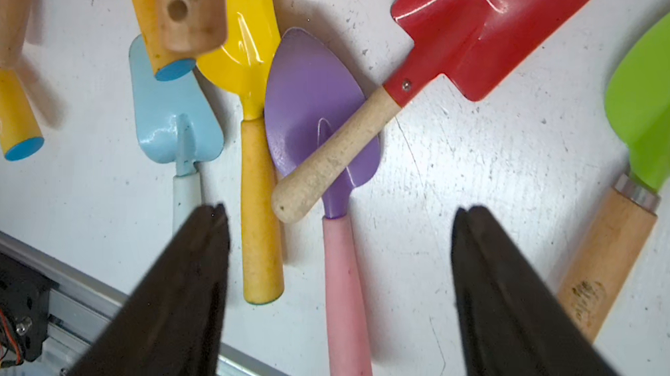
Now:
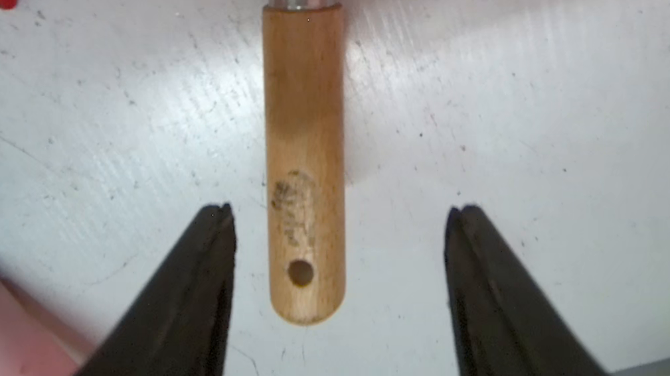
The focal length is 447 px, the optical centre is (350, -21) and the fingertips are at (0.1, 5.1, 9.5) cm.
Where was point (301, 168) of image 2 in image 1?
[603, 284]
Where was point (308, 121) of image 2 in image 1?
[620, 263]
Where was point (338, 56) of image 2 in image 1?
[646, 240]
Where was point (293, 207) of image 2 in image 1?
[588, 299]
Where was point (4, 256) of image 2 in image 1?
[358, 202]
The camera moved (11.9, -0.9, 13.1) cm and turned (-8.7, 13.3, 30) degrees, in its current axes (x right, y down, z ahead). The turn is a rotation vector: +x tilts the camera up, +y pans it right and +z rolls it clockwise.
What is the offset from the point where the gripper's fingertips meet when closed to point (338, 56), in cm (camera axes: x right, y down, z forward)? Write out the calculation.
Same point in image 1: (646, 240)
Lens distortion: small
Corrected for the turn = (646, 240) rotated by (8.7, -13.3, -30) degrees = (565, 8)
Disparity in x = 565 - 338 = 227 px
Pixels from centre = 565 - 350 = 215 px
Depth = (focal length · move right - pixels from centre · move ahead) / disparity = (447 · 11.9 - 215 · 13.1) / 227 = (5319.3 - 2816.5) / 227 = 2502.8 / 227 = 11.0 cm
Right of the camera = (x - centre x) · depth / focal length = (338 - 350) · 11.0 / 447 = -0.3 cm
Down from the camera = (y - centre y) · depth / focal length = (56 - (-21)) · 11.0 / 447 = 1.9 cm
From the fingertips = (right, down, depth) - fingertips = (-0.3, 1.9, 11.0) - (0.1, 5.1, 9.5) = (-0.4, -3.2, 1.5) cm
Between the fingers? no
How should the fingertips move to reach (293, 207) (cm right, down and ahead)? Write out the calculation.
Same point in image 1: (588, 299)
Lens distortion: small
Corrected for the turn = (588, 299) rotated by (8.7, -13.3, -30) degrees = (547, 74)
Disparity in x = 547 - 293 = 254 px
Pixels from centre = 547 - 350 = 197 px
Depth = (focal length · move right - pixels from centre · move ahead) / disparity = (447 · 11.9 - 197 · 13.1) / 254 = (5319.3 - 2580.7) / 254 = 2738.6 / 254 = 10.8 cm
Right of the camera ≈ -1.4 cm
Down from the camera ≈ 5.2 cm
From the fingertips = (right, down, depth) - fingertips = (-1.4, 5.2, 10.8) - (0.1, 5.1, 9.5) = (-1.5, 0.1, 1.3) cm
Between the fingers? maybe
